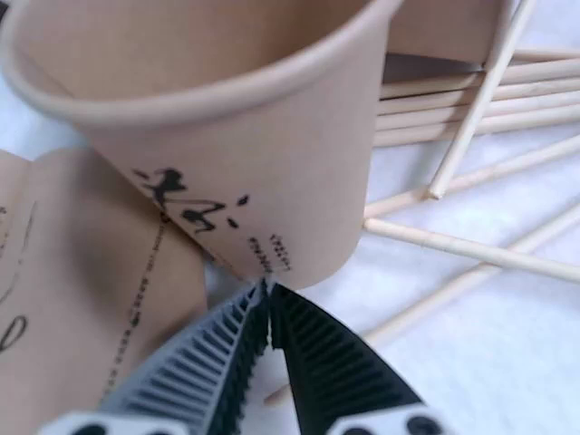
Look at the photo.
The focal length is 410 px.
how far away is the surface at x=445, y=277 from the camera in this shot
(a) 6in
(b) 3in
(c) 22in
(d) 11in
a
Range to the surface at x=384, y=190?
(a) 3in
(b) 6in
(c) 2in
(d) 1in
b
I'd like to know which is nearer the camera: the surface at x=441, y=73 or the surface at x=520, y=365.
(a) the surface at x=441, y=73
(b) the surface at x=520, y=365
b
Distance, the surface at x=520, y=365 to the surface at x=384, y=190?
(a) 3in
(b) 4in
a
